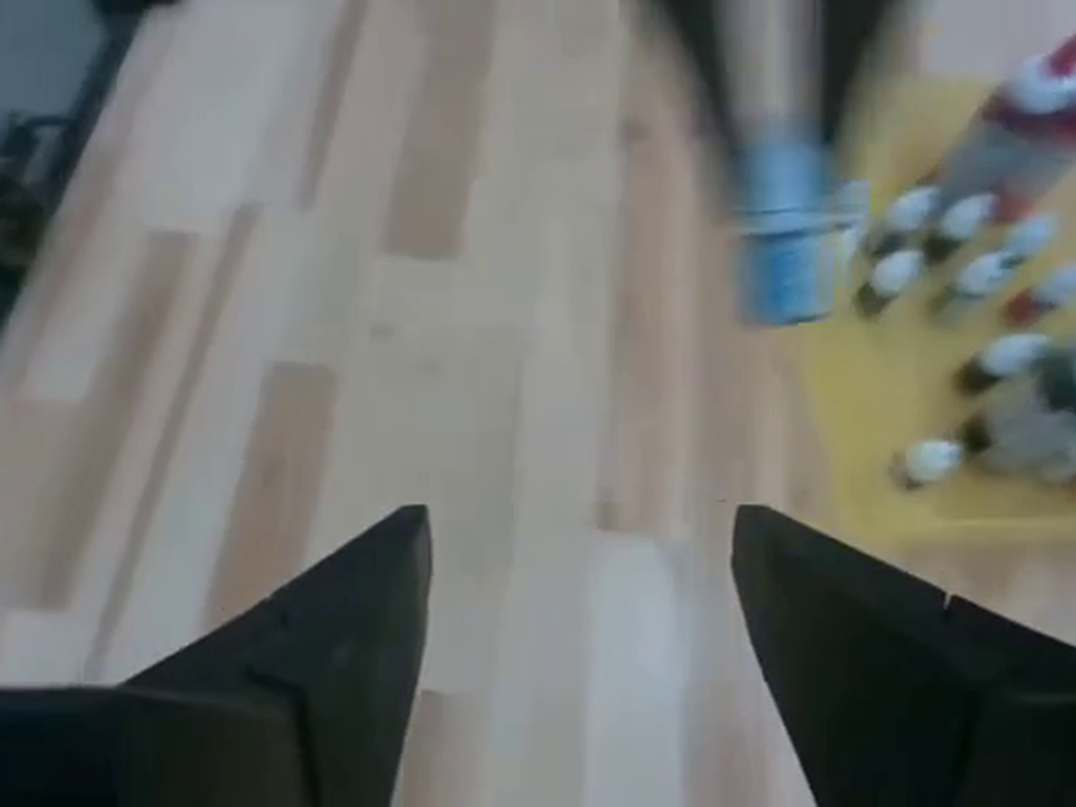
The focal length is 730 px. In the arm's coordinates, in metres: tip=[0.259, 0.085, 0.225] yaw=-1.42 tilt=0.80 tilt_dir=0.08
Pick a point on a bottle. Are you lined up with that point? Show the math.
Bottle: at (1061, 288)
Going straight down, the gripper lands at: (499, 677)
Offset right in the picture: about 0.296 m
Offset up in the picture: about 0.195 m
Picture right, in the arm's axes = (cos(yaw), sin(yaw)) = (cos(-1.42), sin(-1.42)) = (0.150, -0.989)
Picture up, in the arm's axes = (-sin(yaw), cos(yaw)) = (0.989, 0.150)
Move = offset right * picture right + offset up * picture up = 0.296 * (0.150, -0.989) + 0.195 * (0.989, 0.150) = (0.237, -0.263) m
Target = tip + move = (0.259, 0.085) + (0.237, -0.263) = (0.496, -0.178) m
Length of the move = sqrt(0.237^2 + (-0.263)^2) = 0.354 m
Lined up (within 0.02 m)? 0.354 >= 0.02, so no
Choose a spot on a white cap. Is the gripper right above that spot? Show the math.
White cap: at (897, 270)
Going straight down, the gripper lands at: (499, 677)
Offset right in the picture: about 0.204 m
Offset up in the picture: about 0.200 m
Picture right, in the arm's axes = (cos(yaw), sin(yaw)) = (cos(-1.42), sin(-1.42)) = (0.150, -0.989)
Picture up, in the arm's axes = (-sin(yaw), cos(yaw)) = (0.989, 0.150)
Move = offset right * picture right + offset up * picture up = 0.204 * (0.150, -0.989) + 0.200 * (0.989, 0.150) = (0.228, -0.172) m
Target = tip + move = (0.259, 0.085) + (0.228, -0.172) = (0.487, -0.087) m
Length of the move = sqrt(0.228^2 + (-0.172)^2) = 0.286 m
Lined up (within 0.02 m)? 0.286 >= 0.02, so no
